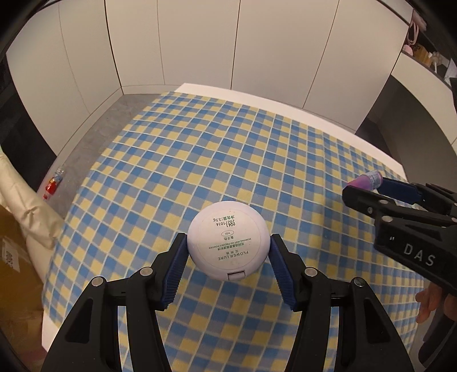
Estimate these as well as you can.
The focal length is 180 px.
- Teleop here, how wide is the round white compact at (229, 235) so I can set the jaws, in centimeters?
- 5.4 centimeters
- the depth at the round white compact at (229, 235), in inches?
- 4.3 inches
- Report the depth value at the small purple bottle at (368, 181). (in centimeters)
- 12.9 centimeters
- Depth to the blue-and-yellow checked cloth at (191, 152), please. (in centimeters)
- 21.3 centimeters
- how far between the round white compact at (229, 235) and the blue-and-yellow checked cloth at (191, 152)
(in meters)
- 0.137 meters
